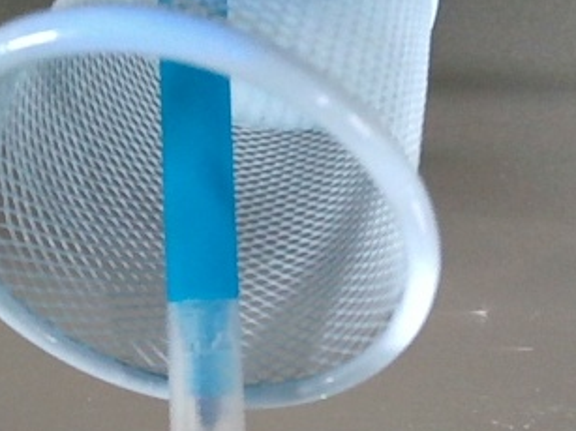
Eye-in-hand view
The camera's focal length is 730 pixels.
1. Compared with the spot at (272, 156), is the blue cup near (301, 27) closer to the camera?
Yes.
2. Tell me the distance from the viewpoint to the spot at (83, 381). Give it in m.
Approx. 0.333 meters.
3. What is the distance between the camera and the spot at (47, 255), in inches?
Approx. 5.8 inches.
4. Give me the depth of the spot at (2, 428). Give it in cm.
Approx. 37.5 centimeters.
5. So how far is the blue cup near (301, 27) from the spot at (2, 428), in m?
Approx. 0.345 meters.
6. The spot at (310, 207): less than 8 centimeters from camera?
No.
